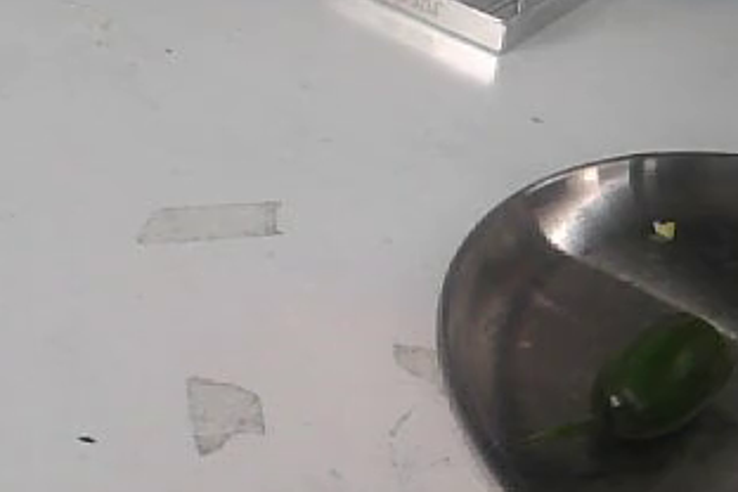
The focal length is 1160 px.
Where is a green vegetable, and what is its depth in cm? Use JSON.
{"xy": [658, 382], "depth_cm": 34.2}
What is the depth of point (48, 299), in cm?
36.6
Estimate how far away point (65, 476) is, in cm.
30.8
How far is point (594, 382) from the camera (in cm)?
35.2
